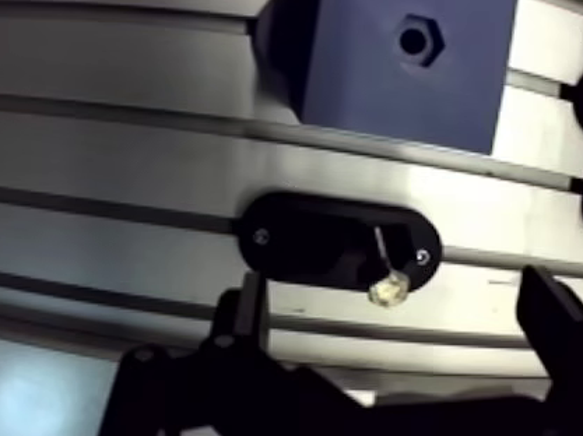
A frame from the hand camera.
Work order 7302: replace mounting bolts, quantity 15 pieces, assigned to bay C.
How long is it, the black oval holder at 306,235?
It measures roughly 4.2 in.
Would the black oval holder at 306,235 go between two walls 1.1 in apart?
no
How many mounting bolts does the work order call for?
15 pieces
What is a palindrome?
A palindrome is a word or phrase that reads the same forwards and backwards.
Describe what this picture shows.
A camera looks down past dark gripper parts at a slotted metal surface holding a dark plate with rounded ends, a small shiny piece with a thin pin, and a bluish-purple block.
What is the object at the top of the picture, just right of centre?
It is a bluish-purple block with a hexagonal recess and a round hole in it.
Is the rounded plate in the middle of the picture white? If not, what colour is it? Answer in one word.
Black
